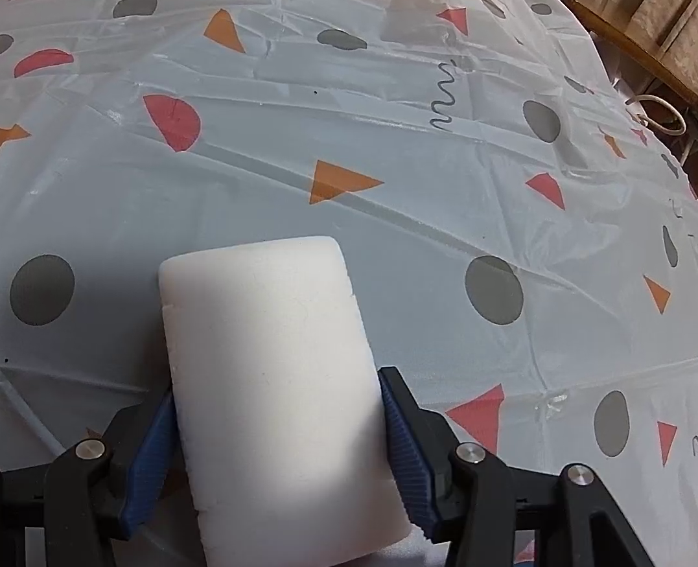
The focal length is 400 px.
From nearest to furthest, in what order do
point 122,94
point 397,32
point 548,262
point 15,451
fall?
point 15,451
point 122,94
point 548,262
point 397,32

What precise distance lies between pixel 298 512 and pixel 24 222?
0.143 m

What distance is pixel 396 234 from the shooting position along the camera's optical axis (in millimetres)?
161

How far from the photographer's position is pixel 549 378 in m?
0.153

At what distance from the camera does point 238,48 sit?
7.18 inches

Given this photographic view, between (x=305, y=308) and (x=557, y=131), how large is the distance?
0.729 ft

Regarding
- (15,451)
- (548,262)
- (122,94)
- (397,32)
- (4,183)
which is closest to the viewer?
(15,451)

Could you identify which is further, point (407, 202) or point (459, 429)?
point (407, 202)

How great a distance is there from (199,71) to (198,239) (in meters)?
0.099

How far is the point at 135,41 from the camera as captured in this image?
0.551 feet

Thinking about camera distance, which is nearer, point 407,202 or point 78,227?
point 78,227

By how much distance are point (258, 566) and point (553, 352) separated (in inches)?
5.58

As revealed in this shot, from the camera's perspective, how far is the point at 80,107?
0.142 metres

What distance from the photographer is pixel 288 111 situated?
0.570 ft

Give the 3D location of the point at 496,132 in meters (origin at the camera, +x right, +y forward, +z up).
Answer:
(0.089, 0.209, 0.085)

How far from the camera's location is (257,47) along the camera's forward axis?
0.187 m

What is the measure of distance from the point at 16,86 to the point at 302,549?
0.248 m

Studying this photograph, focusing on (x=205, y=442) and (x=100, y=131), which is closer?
(x=205, y=442)

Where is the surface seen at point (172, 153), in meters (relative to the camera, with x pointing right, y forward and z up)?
(-0.072, 0.147, 0.055)

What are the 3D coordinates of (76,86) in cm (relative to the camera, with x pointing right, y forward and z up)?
(-13.3, 14.7, 10.0)

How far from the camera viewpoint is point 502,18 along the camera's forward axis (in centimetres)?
27.2

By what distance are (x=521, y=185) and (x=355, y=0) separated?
17.1 centimetres

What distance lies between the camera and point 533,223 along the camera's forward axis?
0.188 meters
